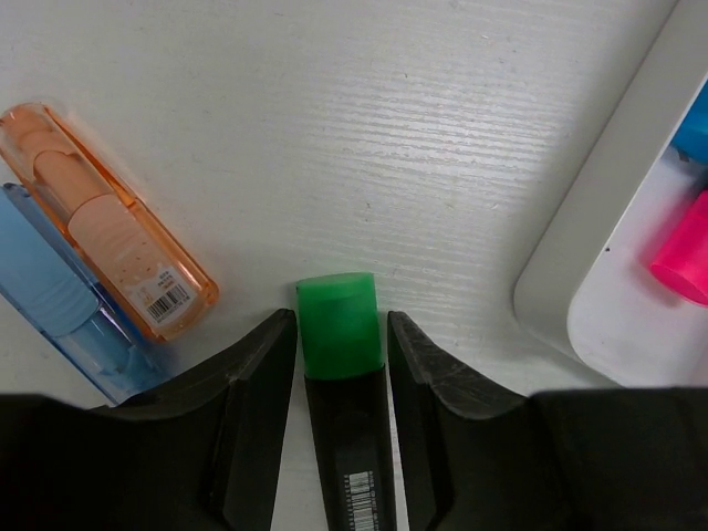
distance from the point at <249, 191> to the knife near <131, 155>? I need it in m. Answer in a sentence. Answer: I can't answer that: there isn't a knife in the photo.
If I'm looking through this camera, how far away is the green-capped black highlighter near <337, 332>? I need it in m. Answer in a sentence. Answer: It's 0.136 m away.
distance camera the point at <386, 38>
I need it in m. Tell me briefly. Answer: Roughly 0.145 m.
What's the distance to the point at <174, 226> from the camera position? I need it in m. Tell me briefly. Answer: 0.145 m.
